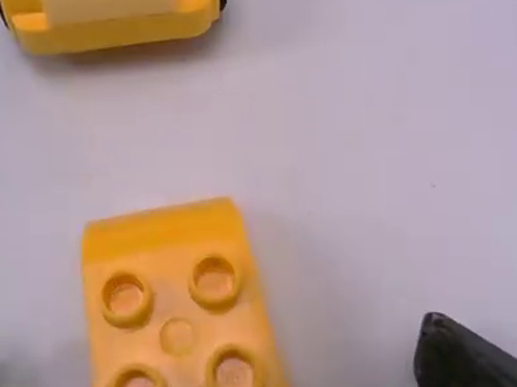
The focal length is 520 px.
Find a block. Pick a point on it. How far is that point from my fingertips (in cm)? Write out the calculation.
Where the fingertips would meet: at (202, 345), depth: about 9.5 cm
Block: at (186, 340), depth: about 8.5 cm
Forward = object depth - fingertip depth = 8.5 - 9.5 = -1.0 cm
Right of the fingertips: about -0.3 cm
Down from the fingertips: about -0.5 cm
Straight-line distance = sqrt(forward^2 + right^2 + down^2) = sqrt((-1.0)^2 + (-0.3)^2 + (-0.5)^2) = 1.2 cm
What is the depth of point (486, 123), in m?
0.134
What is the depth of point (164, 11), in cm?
12.7
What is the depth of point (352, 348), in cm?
10.7
